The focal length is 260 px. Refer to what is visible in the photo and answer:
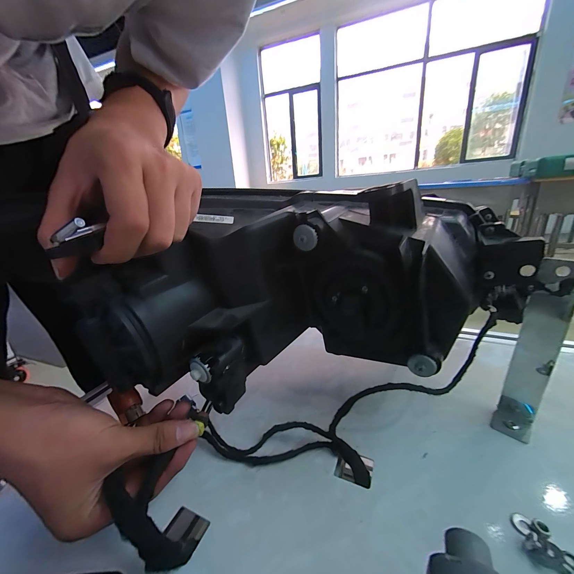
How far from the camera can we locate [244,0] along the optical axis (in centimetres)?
21.5

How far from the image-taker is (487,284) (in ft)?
0.945

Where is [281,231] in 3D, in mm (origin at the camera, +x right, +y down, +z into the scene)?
(-5, -51, 240)

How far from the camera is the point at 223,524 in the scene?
207 millimetres

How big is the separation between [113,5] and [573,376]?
58.0 centimetres

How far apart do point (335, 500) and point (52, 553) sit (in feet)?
0.723

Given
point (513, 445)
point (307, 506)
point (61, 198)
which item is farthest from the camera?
point (513, 445)

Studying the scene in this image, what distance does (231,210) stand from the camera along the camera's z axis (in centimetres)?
25.9

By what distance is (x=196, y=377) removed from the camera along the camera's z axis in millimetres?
204

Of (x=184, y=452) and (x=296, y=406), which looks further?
(x=296, y=406)

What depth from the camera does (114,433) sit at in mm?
173

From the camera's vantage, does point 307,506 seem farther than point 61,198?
Yes

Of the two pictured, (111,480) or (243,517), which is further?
(243,517)

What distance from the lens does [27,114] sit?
28.2 centimetres

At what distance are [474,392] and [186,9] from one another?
47.1 cm

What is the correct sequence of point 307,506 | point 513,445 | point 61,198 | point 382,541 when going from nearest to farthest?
point 61,198, point 382,541, point 307,506, point 513,445

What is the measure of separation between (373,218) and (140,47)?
263 mm

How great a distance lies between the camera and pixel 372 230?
0.767 ft

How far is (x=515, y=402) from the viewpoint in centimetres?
28.4

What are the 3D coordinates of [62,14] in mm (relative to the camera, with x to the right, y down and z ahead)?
(-148, -180, 172)

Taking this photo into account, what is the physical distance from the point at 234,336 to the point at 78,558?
196 millimetres

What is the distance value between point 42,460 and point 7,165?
306mm

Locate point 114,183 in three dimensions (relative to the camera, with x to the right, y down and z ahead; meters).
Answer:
(-0.096, -0.057, 0.144)
